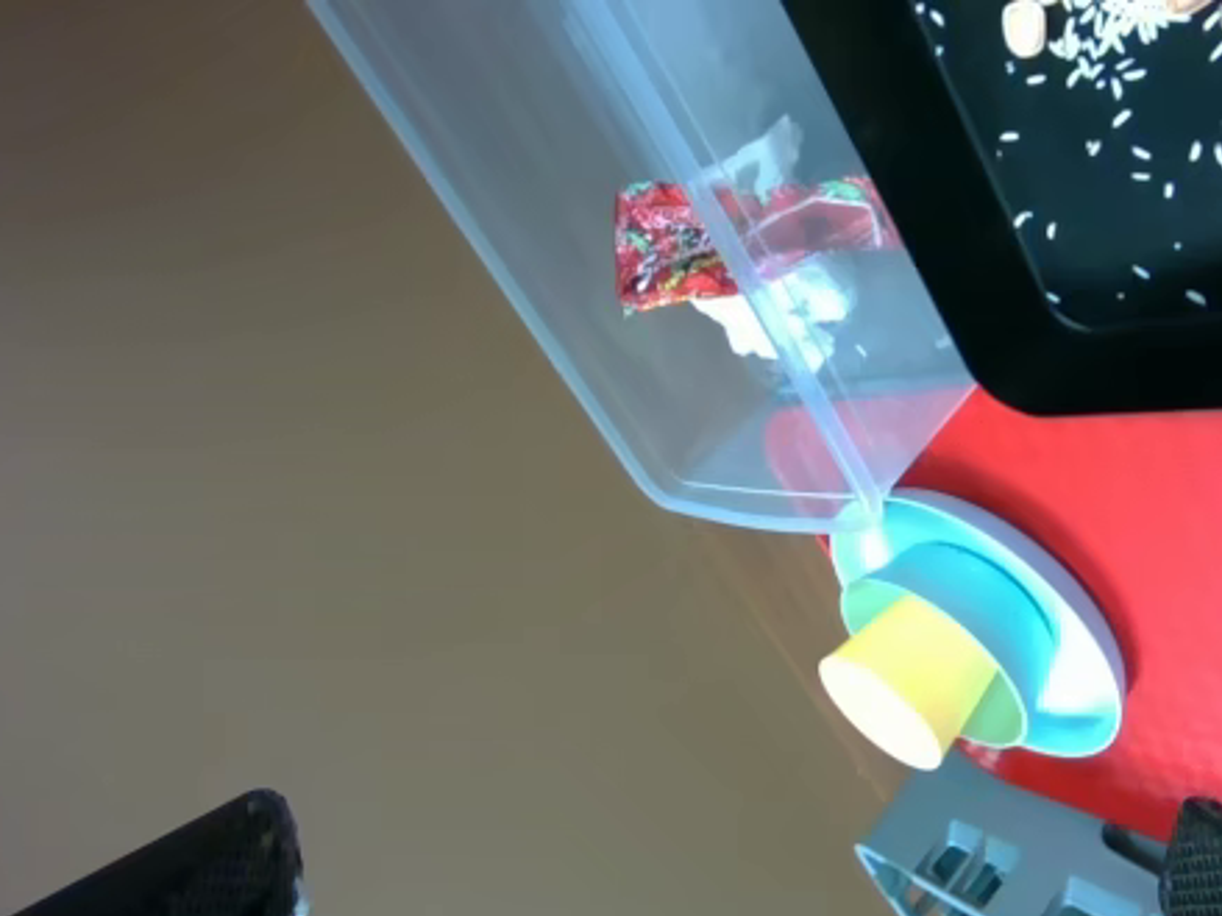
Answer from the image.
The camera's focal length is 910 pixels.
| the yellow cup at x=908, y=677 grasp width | 69 mm. |
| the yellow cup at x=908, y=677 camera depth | 430 mm. |
